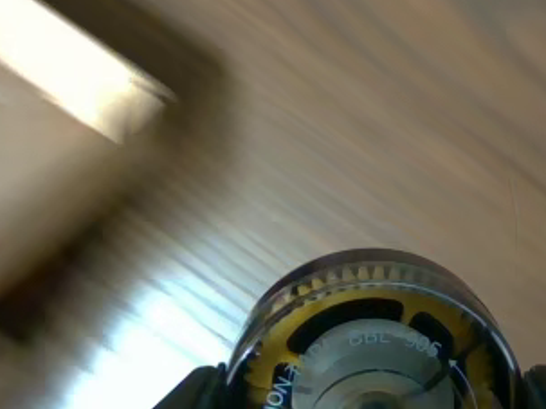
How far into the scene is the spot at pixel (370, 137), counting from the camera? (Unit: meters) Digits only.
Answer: 0.241
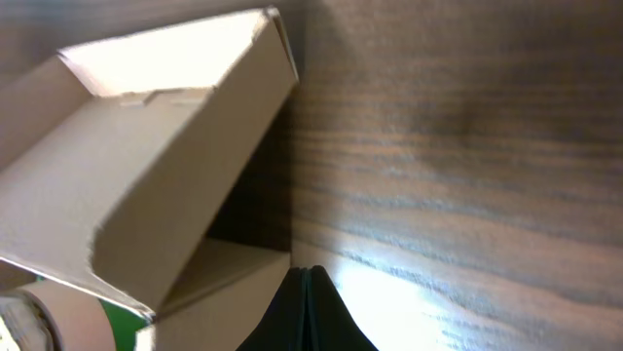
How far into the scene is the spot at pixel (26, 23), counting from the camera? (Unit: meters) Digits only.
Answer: 0.319
